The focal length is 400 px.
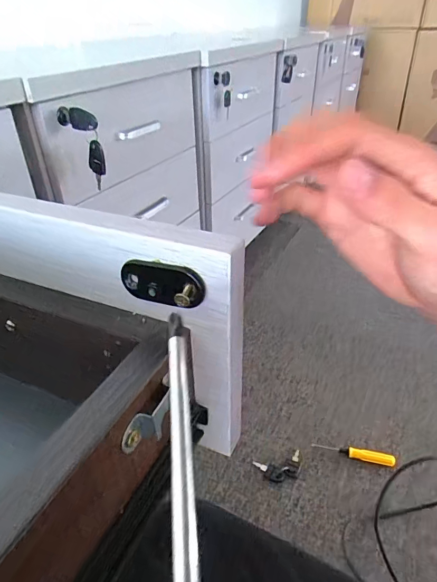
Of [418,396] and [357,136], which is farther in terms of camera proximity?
[418,396]

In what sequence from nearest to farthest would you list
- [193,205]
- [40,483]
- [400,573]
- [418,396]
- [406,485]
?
[40,483], [400,573], [406,485], [418,396], [193,205]

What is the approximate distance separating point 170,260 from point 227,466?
551 millimetres

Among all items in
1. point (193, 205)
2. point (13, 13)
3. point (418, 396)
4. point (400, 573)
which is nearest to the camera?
point (400, 573)

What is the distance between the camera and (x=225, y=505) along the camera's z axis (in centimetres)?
58.8

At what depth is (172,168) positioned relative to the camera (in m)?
0.792

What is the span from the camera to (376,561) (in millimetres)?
528

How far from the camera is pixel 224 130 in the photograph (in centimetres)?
87.1

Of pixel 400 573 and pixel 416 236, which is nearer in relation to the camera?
pixel 416 236

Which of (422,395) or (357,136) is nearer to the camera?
(357,136)

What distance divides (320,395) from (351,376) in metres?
0.089

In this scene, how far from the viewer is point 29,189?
50.3 centimetres

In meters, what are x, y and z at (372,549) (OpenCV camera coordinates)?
(0.205, 0.345, 0.539)

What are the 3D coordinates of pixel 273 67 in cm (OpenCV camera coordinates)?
(13.7, -55.9, 101.1)

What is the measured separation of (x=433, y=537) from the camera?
0.553m

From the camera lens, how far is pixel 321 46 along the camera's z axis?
129.7 cm

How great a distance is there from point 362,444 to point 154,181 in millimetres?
606

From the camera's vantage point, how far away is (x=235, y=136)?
2.988 feet

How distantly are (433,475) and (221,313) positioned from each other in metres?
0.618

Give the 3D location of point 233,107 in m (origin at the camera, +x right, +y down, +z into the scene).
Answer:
(0.031, -0.392, 0.865)

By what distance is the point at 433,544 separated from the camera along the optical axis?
547 mm

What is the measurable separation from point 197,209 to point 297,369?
1.293ft

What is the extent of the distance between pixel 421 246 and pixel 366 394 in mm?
667
